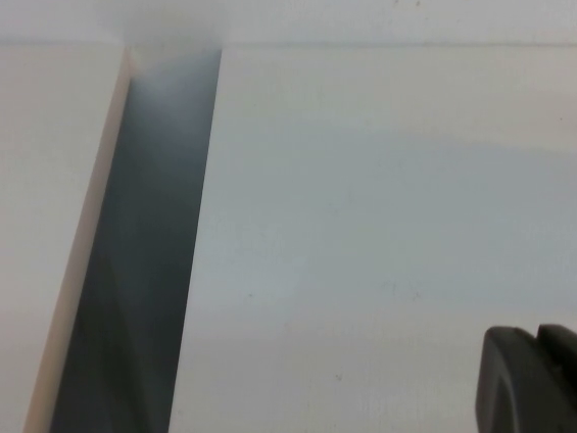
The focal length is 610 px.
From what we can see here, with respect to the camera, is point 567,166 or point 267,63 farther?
point 267,63

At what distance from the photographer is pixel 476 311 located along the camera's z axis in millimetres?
322

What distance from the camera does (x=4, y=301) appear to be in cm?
33.2

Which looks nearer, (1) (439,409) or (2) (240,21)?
(1) (439,409)

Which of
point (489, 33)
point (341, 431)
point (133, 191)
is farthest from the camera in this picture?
point (133, 191)

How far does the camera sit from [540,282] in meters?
0.338

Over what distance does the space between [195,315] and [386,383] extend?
0.340ft

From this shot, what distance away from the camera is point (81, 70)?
532 mm

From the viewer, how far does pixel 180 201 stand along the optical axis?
0.689 m

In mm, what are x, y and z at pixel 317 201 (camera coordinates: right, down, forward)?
(18, -10, 392)

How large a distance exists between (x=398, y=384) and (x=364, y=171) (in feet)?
0.557

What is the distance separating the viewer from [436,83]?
0.513m

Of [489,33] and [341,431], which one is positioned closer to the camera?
[341,431]

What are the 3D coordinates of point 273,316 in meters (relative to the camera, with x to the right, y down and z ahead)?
(-0.008, 0.052, 0.320)

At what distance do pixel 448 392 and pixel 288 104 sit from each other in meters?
0.274

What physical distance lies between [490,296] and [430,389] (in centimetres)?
7.2

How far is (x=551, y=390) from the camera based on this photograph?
87mm

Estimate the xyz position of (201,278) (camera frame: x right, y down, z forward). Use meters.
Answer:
(-0.048, 0.034, 0.341)

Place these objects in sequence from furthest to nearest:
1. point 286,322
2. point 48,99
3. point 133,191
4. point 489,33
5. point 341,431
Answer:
point 133,191 → point 489,33 → point 48,99 → point 286,322 → point 341,431

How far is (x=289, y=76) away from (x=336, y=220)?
0.629 feet

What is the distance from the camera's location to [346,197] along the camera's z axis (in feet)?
1.297

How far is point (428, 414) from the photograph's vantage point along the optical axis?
0.277 m

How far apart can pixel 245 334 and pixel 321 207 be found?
10.9 cm
